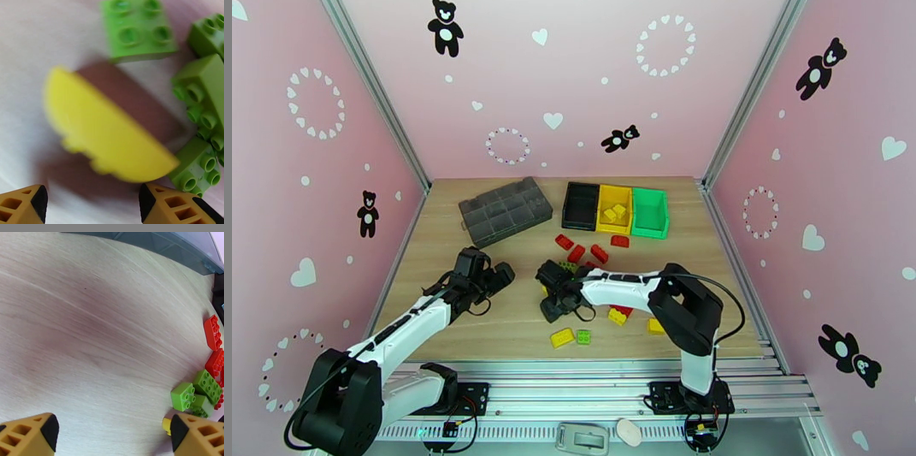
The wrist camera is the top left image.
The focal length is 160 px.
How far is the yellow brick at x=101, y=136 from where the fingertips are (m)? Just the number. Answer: 0.054
